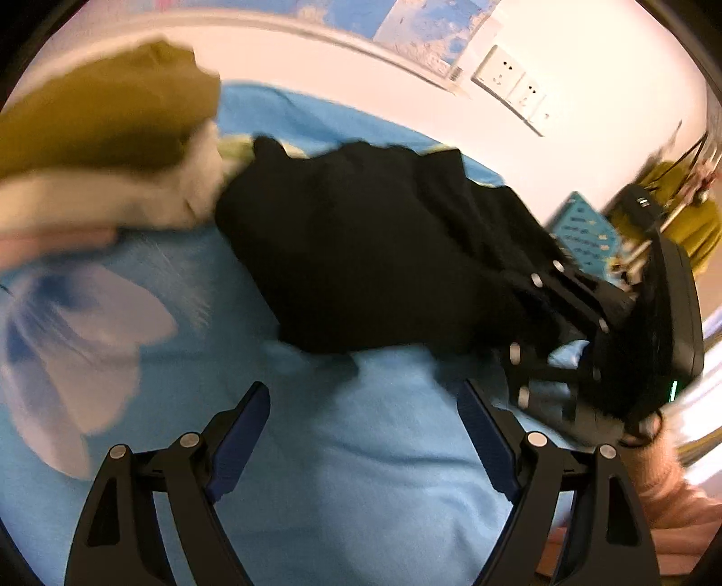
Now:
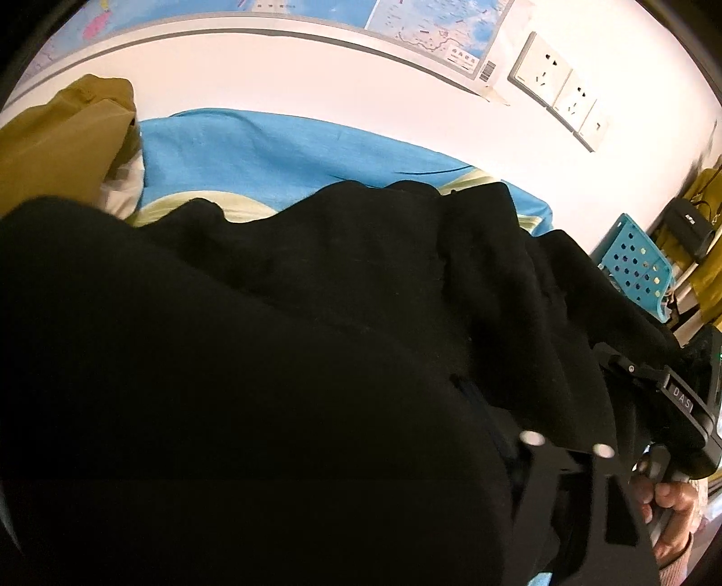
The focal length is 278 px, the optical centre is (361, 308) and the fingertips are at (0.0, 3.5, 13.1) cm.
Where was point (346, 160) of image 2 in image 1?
[352, 131]
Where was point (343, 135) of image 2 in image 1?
[349, 114]
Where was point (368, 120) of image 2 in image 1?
[369, 105]
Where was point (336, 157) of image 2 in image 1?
[346, 129]
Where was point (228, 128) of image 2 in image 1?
[268, 100]
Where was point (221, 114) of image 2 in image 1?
[264, 89]
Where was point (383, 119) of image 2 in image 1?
[379, 106]
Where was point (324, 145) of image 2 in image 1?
[336, 119]
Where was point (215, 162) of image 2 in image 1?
[257, 124]
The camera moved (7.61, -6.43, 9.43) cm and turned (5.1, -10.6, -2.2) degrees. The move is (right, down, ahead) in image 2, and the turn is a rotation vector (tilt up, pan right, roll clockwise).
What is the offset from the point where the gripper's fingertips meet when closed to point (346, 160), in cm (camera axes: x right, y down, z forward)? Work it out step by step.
Same point in image 1: (352, 131)
Lens distortion: large, but it mostly cancels out here
Corrected for the turn = (352, 131) rotated by (-5.1, 10.6, 2.2) degrees = (409, 163)
Parallax in x = 409 − 346 = 63 px
Pixels from centre = 409 − 361 = 48 px
Depth = (focal length × move right − pixels from centre × move ahead) ÷ parallax = (278 × 7.61 − 48 × 9.43) ÷ 63 = (2115.58 − 452.64) ÷ 63 = 1662.94 ÷ 63 = 26.4 cm
Right of the camera ≈ -1.6 cm
Down from the camera ≈ -15.7 cm
From the fingertips = (right, down, depth) − fingertips = (-1.6, -15.7, 26.4) − (0.0, 3.5, 13.1) = (-1.6, -19.2, 13.3) cm
Would the fingertips close on that exact spot? no
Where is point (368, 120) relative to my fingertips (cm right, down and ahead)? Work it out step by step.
Same point in image 1: (369, 105)
Lens distortion: large, but it mostly cancels out here
Corrected for the turn = (369, 105) rotated by (-5.1, 10.6, 2.2) degrees = (427, 138)
Parallax in x = 427 − 368 = 59 px
Pixels from centre = 427 − 361 = 66 px
Depth = (focal length × move right − pixels from centre × move ahead) ÷ parallax = (278 × 7.61 − 66 × 9.43) ÷ 59 = (2115.58 − 622.38) ÷ 59 = 1493.2 ÷ 59 = 25.3 cm
Right of the camera ≈ 0.8 cm
Down from the camera ≈ -20.7 cm
From the fingertips = (right, down, depth) − fingertips = (0.8, -20.7, 25.3) − (0.0, 3.5, 13.1) = (0.8, -24.2, 12.2) cm
Would the fingertips close on that exact spot? no
